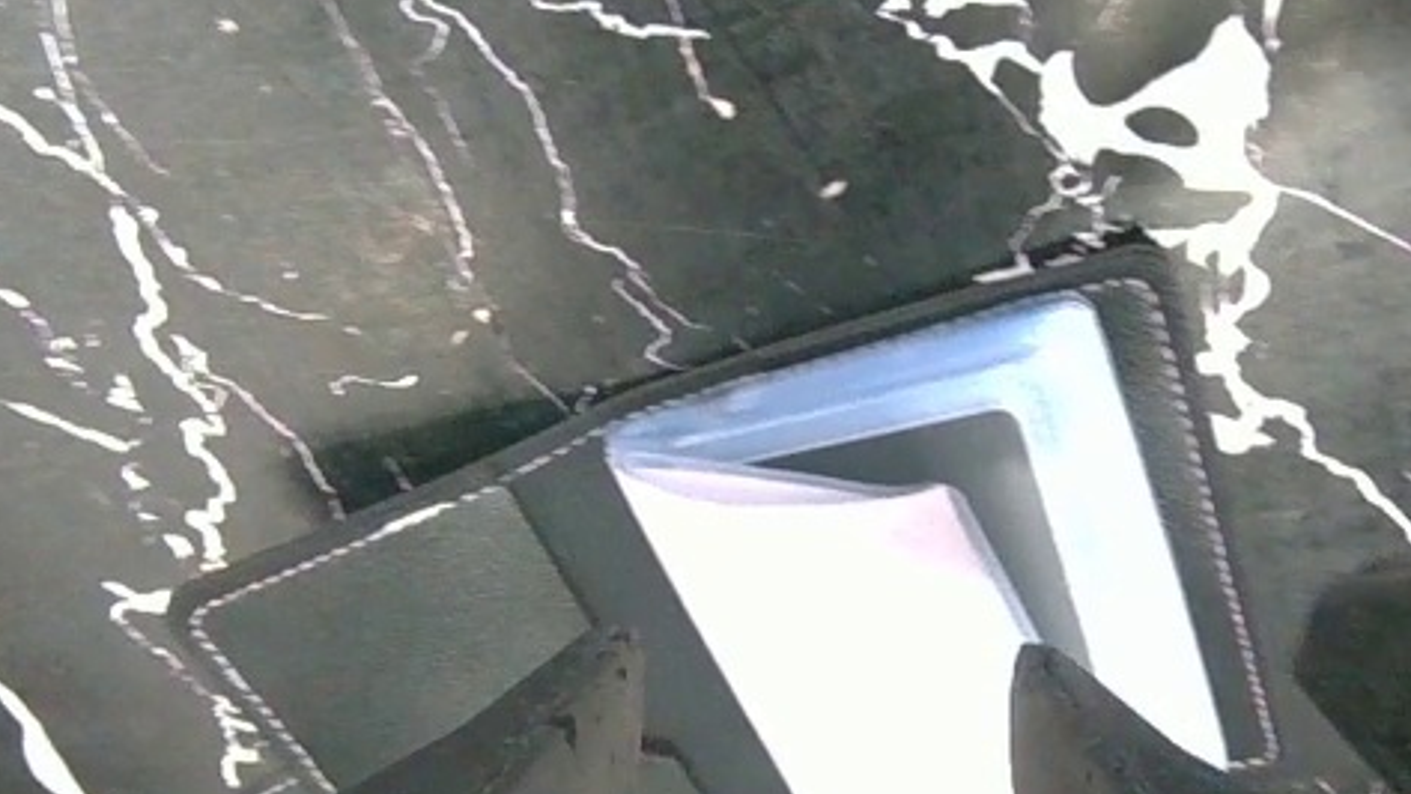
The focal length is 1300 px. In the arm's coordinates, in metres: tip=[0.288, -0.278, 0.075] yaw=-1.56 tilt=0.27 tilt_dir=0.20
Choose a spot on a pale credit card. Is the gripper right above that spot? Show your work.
Pale credit card: at (866, 652)
Spot straight below the gripper: (836, 479)
Error right in the picture ~ 0.005 m
Error up in the picture ~ -0.034 m
Picture right, in the arm's axes = (cos(yaw), sin(yaw)) = (cos(-1.56), sin(-1.56)) = (0.011, -1.000)
Picture up, in the arm's axes = (-sin(yaw), cos(yaw)) = (1.000, 0.011)
Move = error right * picture right + error up * picture up = 0.005 * (0.011, -1.000) + (-0.034) * (1.000, 0.011) = (-0.034, -0.005) m
New position = tip + move = (0.288, -0.278) + (-0.034, -0.005) = (0.254, -0.283) m
Distance to move = sqrt((-0.034)**2 + (-0.005)**2) = 0.034 m
Lined up (within 0.02 m)? 0.034 >= 0.02, so no
